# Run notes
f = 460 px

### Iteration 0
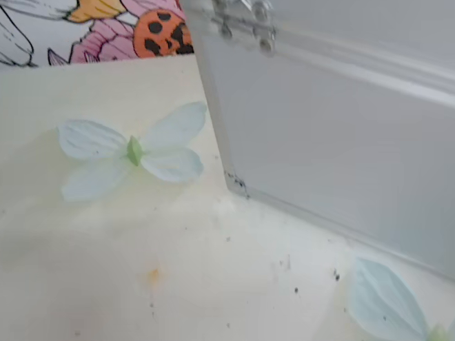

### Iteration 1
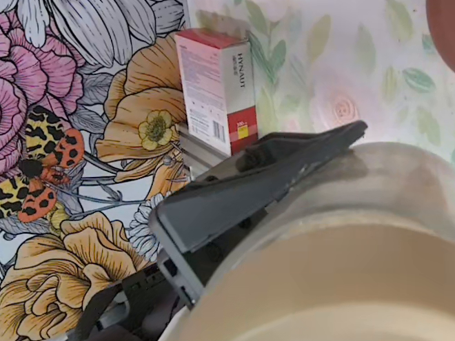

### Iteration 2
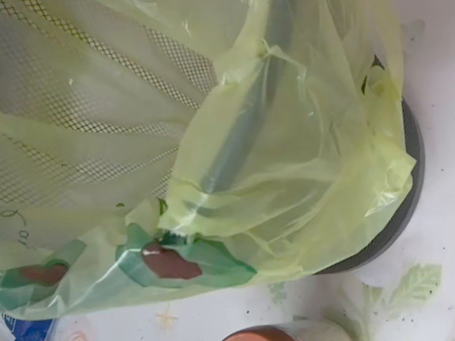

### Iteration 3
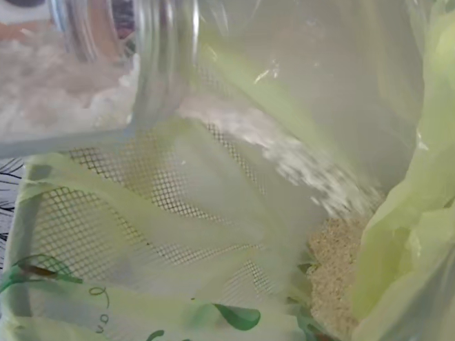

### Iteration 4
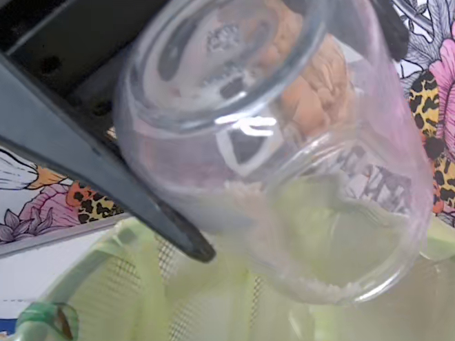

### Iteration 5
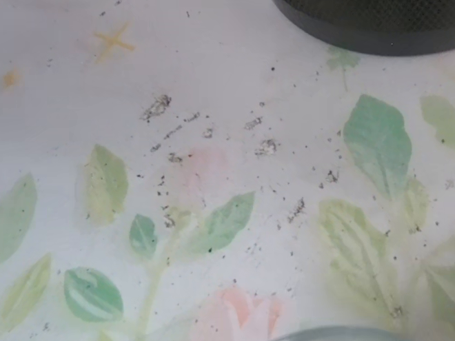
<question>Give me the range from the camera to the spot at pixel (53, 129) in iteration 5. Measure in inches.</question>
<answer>11.2</answer>
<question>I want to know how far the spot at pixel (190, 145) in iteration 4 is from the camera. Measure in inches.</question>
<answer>4.8</answer>
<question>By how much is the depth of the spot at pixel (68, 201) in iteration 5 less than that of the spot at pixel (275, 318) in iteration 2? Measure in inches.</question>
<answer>7.4</answer>
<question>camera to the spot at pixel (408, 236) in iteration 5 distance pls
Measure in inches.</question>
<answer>7.2</answer>
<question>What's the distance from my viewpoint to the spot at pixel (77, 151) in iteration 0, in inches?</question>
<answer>14.3</answer>
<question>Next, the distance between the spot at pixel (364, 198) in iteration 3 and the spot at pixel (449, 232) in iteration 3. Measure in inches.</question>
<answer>8.0</answer>
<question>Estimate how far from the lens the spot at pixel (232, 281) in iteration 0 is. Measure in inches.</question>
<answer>10.5</answer>
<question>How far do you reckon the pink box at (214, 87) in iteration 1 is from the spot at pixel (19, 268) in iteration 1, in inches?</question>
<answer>14.3</answer>
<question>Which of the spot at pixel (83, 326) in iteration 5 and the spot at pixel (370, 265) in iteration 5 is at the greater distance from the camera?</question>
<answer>spot at pixel (83, 326) in iteration 5</answer>
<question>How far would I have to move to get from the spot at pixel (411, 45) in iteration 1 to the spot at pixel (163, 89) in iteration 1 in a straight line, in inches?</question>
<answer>17.6</answer>
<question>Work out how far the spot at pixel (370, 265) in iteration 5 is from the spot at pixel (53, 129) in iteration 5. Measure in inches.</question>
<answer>7.3</answer>
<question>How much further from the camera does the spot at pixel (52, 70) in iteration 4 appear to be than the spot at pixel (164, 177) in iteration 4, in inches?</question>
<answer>1.6</answer>
